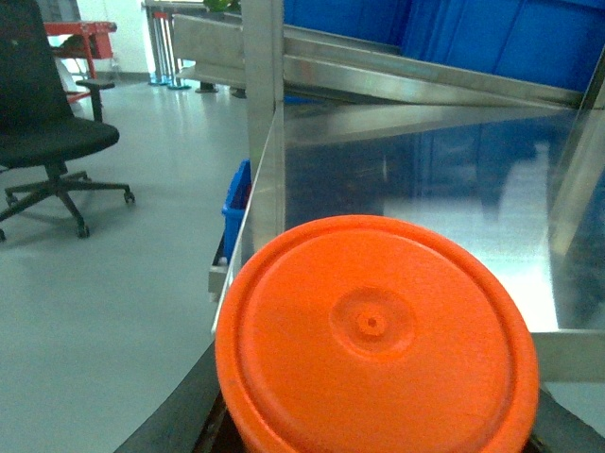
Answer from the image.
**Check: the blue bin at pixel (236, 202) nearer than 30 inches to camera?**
Nope.

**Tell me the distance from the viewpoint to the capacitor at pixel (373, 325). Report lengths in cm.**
I'd estimate 6.3 centimeters.

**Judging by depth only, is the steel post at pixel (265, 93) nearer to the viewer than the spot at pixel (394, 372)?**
Nope.

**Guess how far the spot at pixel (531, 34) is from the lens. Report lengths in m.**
The spot at pixel (531, 34) sits about 0.710 meters away.

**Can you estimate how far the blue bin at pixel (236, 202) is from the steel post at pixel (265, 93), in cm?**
About 38.0 centimeters, straight-line.

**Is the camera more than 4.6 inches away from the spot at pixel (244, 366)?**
Nope.

